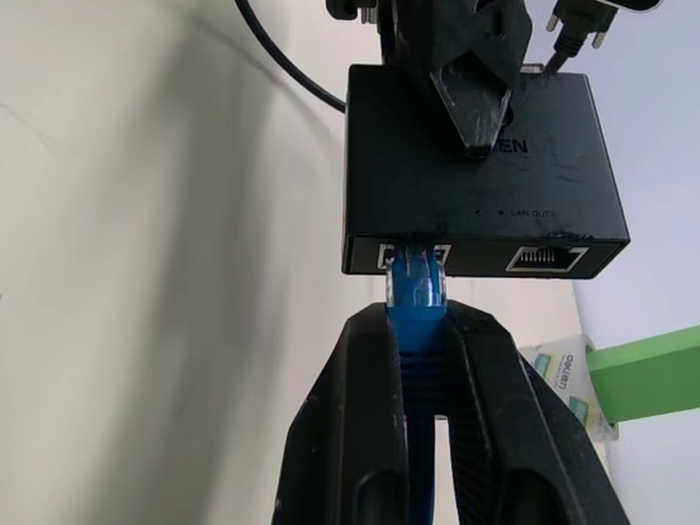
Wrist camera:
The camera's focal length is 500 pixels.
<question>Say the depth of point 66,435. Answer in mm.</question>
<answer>111 mm</answer>
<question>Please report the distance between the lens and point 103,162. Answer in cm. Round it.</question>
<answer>14 cm</answer>
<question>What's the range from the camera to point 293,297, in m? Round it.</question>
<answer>0.20 m</answer>
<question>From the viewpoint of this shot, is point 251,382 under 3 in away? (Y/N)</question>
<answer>N</answer>
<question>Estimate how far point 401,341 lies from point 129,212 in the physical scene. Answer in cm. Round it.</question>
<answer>10 cm</answer>
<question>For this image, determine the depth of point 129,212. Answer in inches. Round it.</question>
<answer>6 in</answer>
